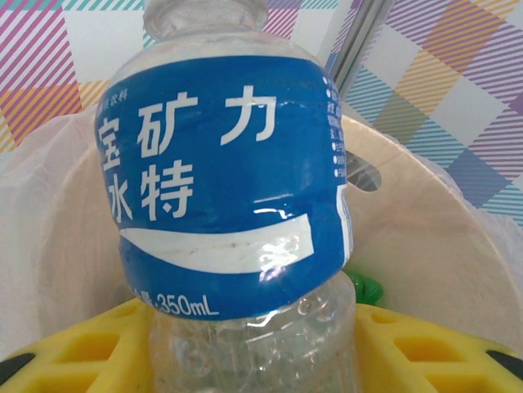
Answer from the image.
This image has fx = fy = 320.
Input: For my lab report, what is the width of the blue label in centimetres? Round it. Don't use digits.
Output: Five centimetres.
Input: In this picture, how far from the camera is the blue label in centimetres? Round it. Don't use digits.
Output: Five centimetres.
